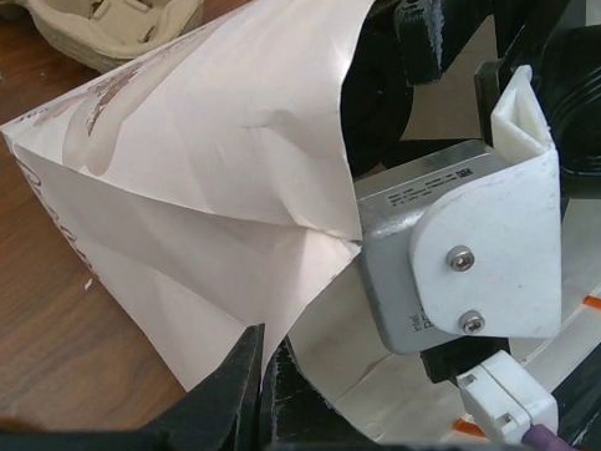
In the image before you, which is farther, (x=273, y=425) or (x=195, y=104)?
(x=195, y=104)

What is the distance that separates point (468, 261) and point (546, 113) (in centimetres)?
6.7

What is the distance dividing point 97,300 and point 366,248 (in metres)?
0.276

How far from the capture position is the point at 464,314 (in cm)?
11.1

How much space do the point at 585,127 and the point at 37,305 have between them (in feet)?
1.067

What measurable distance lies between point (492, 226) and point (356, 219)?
29 mm

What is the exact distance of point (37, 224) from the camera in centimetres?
33.7

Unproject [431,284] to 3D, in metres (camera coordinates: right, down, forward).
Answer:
(0.029, 0.013, 0.107)

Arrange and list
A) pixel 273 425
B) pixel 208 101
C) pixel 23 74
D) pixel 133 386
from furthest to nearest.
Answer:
pixel 23 74, pixel 133 386, pixel 208 101, pixel 273 425

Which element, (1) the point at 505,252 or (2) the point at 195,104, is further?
(2) the point at 195,104

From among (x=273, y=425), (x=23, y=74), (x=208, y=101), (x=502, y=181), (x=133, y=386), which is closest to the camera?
(x=273, y=425)

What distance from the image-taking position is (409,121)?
0.259 m

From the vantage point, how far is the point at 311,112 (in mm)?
100

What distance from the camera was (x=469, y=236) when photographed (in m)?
0.103

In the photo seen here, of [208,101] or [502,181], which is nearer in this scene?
[502,181]

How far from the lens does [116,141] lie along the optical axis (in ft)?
0.502

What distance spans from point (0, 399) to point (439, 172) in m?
0.315

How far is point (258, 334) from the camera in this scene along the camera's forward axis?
13.4 centimetres

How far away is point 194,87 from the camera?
0.127m

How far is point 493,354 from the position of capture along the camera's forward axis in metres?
0.122

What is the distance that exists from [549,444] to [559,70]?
0.350ft

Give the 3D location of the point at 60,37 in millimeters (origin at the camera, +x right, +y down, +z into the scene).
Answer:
(-158, -123, 323)

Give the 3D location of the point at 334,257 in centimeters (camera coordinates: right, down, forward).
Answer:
(0.7, 0.7, 10.6)
